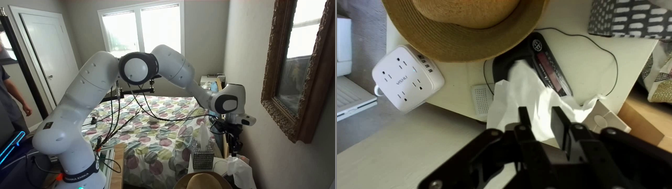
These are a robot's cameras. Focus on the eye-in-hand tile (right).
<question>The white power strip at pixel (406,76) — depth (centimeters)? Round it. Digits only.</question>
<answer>35</answer>
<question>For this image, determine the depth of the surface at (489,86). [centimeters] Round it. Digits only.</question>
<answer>36</answer>
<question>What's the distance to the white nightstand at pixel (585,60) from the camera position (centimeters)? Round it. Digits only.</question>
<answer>32</answer>
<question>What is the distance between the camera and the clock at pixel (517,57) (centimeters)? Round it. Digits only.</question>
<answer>29</answer>
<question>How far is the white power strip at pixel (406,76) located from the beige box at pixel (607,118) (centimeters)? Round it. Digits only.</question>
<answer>35</answer>
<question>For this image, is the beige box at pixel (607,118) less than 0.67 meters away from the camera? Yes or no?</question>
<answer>Yes.</answer>
